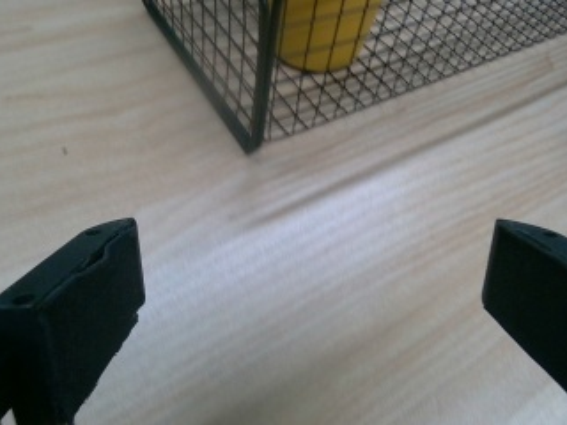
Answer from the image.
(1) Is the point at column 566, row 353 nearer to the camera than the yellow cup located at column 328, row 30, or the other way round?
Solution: the point at column 566, row 353
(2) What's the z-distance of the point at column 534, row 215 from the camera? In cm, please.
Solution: 18.9 cm
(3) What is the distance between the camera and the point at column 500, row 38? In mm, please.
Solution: 274 mm
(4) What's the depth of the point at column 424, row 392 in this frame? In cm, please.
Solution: 13.8 cm
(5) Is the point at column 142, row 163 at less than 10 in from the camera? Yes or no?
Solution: yes
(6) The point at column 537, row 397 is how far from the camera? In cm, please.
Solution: 14.2 cm
